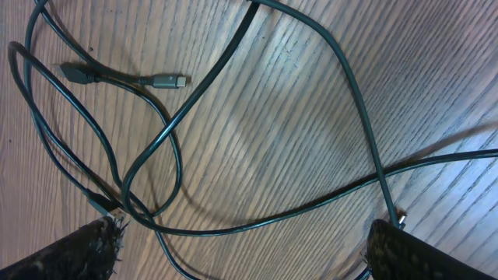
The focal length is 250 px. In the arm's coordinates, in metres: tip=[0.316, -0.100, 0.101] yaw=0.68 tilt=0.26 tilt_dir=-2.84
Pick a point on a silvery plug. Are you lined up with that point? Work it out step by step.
Silvery plug: at (168, 80)
Going straight down, the gripper lands at: (282, 139)
Offset right in the picture ≈ -0.090 m
Offset up in the picture ≈ 0.043 m
Picture right, in the arm's axes = (cos(yaw), sin(yaw)) = (cos(0.68), sin(0.68)) = (0.778, 0.629)
Picture up, in the arm's axes = (-sin(yaw), cos(yaw)) = (-0.629, 0.778)
Move = offset right × picture right + offset up × picture up = -0.090 × (0.778, 0.629) + 0.043 × (-0.629, 0.778) = (-0.097, -0.023) m
Target = tip + move = (0.316, -0.100) + (-0.097, -0.023) = (0.219, -0.123) m
Distance to move = √((-0.097)² + (-0.023)²) = 0.100 m
Lined up (within 0.02 m)? 0.100 ≥ 0.02, so no
